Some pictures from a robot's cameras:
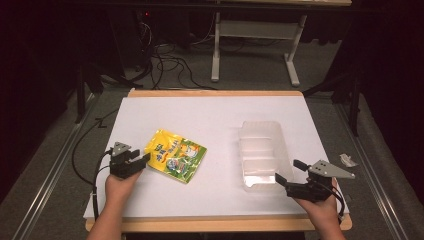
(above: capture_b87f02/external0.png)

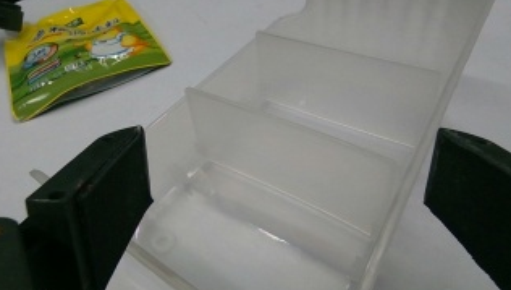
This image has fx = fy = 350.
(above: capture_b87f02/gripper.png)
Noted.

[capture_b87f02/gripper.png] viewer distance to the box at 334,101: 24.6 cm.
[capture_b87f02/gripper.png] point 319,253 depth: 19.2 cm.
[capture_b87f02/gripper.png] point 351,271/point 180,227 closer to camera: Point 351,271.
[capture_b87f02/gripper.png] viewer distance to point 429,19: 22.7 cm.
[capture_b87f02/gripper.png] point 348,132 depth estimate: 25.1 cm.
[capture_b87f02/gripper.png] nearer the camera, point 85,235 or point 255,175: Point 85,235.
